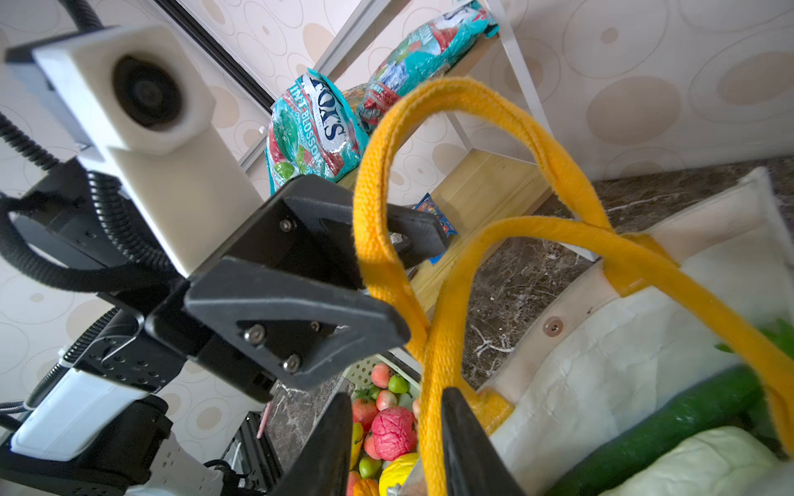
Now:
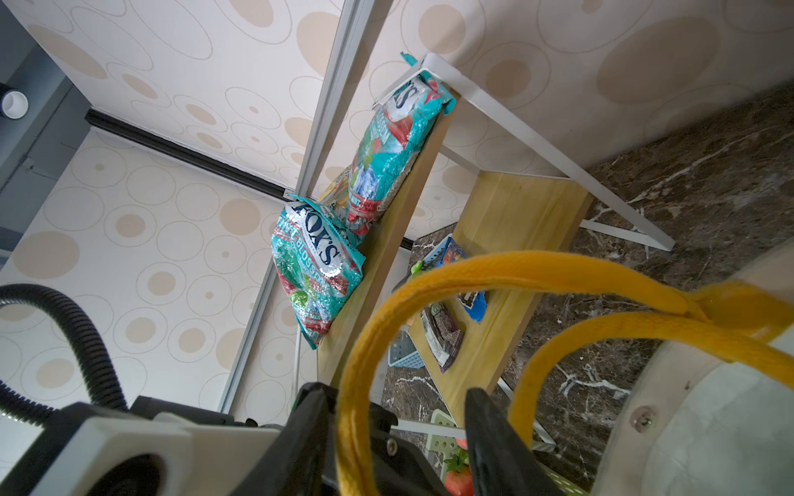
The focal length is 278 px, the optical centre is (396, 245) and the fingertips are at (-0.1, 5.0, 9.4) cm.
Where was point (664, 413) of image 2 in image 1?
[568, 327]
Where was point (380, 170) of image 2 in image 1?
[412, 66]
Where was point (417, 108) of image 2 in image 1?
[465, 22]
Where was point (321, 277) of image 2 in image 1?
[318, 151]
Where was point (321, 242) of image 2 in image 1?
[330, 118]
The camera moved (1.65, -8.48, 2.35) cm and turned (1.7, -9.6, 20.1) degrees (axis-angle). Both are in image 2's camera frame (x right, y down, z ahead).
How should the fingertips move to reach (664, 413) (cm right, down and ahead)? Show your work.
Same point in image 1: (568, 327)
Lens distortion: small
With the camera's turn undone = (568, 327) rotated by (-1.7, 9.6, -20.1) degrees = (665, 265)
Shift in y = 265 - 413 = -148 px
Pixels from centre = 265 - 245 = 20 px
Depth = (focal length * move down - pixels from centre * move ahead) / shift = (278 * (-8.48) - 20 * 2.35) / (-148) = (-2357.44 - 47) / (-148) = -2404.44 / (-148) = 16.2 cm
Right of the camera ~ 15.7 cm
Down from the camera ~ 9.2 cm
From the fingertips = (right, down, depth) - fingertips = (15.7, 9.2, 16.2) - (-0.1, 5.0, 9.4) = (15.8, 4.2, 6.8) cm
Between the fingers? no
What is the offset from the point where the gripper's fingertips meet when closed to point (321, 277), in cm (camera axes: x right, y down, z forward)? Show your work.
Same point in image 1: (318, 151)
Lens distortion: small, but non-square pixels can throw off triangulation
Estimated depth ~ 26.7 cm
Right of the camera ~ -7.2 cm
Down from the camera ~ 2.8 cm
From the fingertips = (right, down, depth) - fingertips = (-7.2, 2.8, 26.7) - (-0.1, 5.0, 9.4) = (-7.1, -2.2, 17.3) cm
Between the fingers? no
